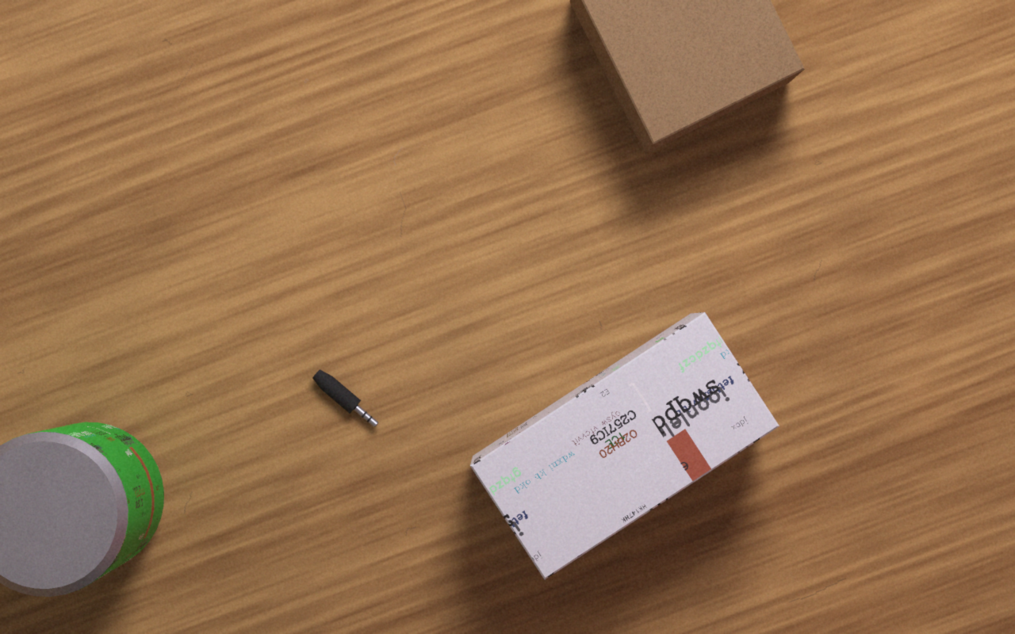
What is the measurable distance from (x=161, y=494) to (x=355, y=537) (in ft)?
0.32

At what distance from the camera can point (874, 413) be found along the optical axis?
107.0cm

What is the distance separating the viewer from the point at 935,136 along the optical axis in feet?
3.51

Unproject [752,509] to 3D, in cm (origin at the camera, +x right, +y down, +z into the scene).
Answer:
(12.2, 9.6, 107.0)

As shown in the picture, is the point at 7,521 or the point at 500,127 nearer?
the point at 7,521

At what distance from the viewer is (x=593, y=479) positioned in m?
0.99

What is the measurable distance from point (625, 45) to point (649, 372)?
156 millimetres

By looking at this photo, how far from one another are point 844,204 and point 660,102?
0.397 ft

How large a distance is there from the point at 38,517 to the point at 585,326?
28.5cm

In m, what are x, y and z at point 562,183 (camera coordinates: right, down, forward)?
(0.027, -0.067, 1.070)

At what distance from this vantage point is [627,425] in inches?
38.99

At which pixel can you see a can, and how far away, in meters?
(74,506), 0.959 meters

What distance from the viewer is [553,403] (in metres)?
1.06

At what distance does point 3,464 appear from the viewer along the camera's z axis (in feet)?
3.15

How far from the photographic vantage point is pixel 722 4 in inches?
39.85

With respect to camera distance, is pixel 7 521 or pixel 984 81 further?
pixel 984 81

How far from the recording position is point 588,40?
1071mm
